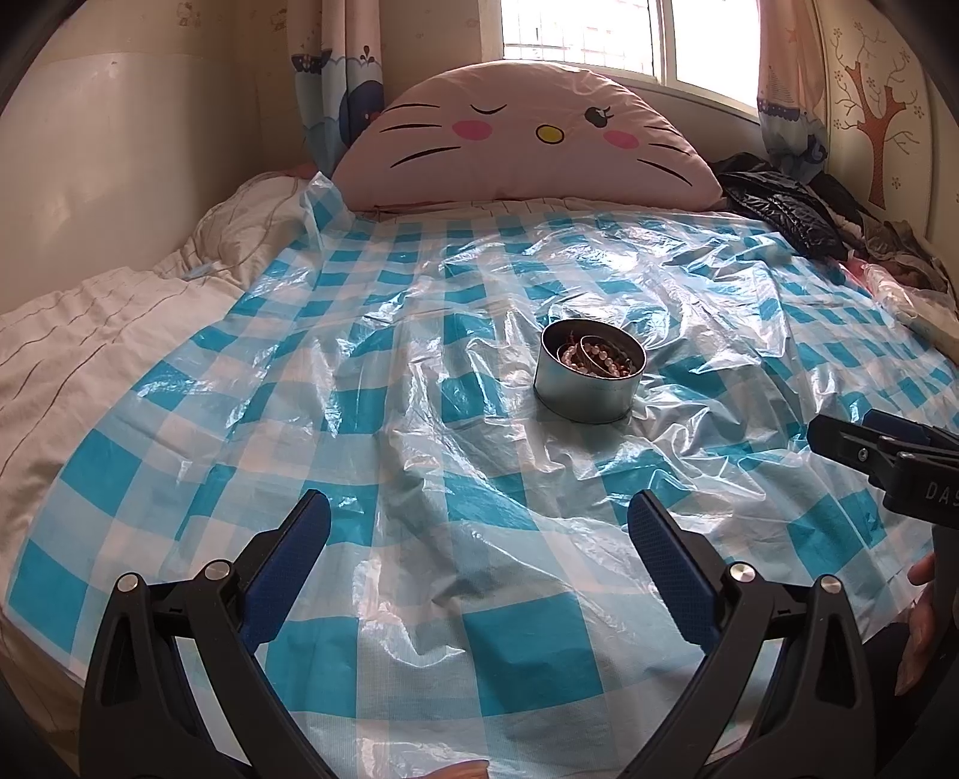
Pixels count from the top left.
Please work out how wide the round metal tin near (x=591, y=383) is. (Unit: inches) 3.5 inches
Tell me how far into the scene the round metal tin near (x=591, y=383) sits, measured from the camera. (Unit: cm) 28.0 centimetres
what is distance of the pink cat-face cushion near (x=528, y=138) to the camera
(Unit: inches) 30.2 inches
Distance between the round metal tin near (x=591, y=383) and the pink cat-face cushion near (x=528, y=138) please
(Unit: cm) 79.3 centimetres
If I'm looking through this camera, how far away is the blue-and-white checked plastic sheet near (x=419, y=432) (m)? 0.281 metres
